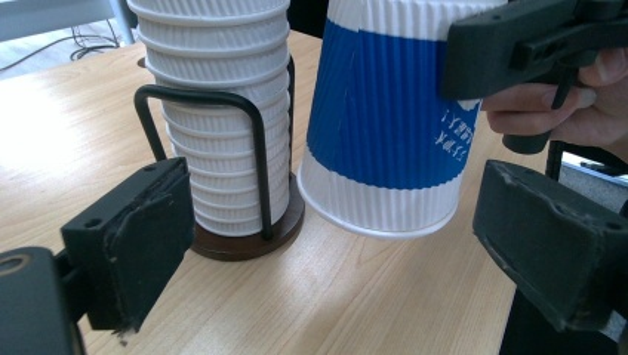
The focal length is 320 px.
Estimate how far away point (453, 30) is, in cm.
8.7
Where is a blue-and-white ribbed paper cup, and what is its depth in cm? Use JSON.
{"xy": [391, 133], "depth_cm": 10.9}
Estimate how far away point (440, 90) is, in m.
0.10
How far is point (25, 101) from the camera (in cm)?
37.4
